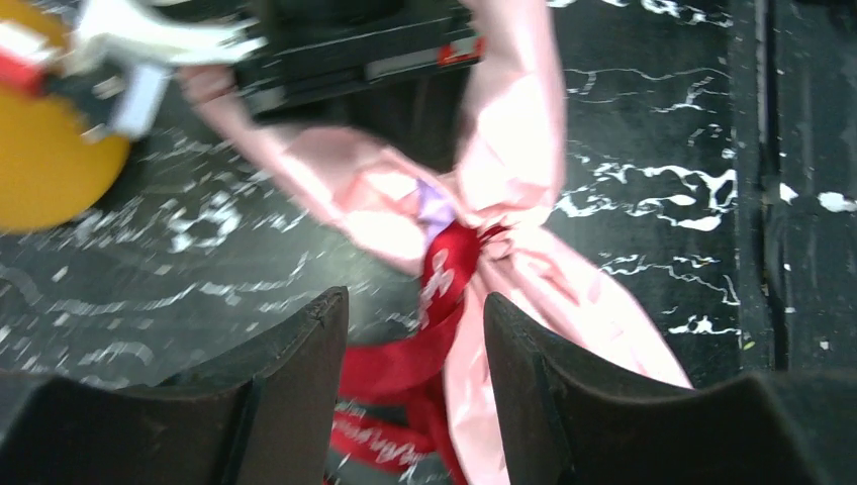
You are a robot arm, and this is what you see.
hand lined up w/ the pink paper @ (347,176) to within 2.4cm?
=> nope
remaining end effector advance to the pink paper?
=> 9.2cm
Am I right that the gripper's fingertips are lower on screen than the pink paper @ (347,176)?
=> yep
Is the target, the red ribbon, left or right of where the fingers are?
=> left
